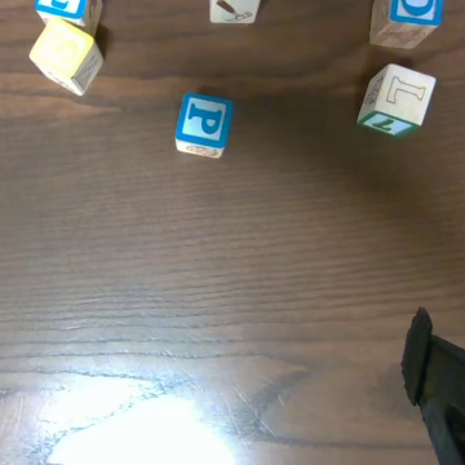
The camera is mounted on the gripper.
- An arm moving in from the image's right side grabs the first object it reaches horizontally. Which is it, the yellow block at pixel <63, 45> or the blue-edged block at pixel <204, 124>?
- the blue-edged block
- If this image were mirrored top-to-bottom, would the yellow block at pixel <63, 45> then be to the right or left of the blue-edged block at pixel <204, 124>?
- left
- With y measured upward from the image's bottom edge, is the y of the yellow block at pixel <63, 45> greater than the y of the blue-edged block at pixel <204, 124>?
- yes
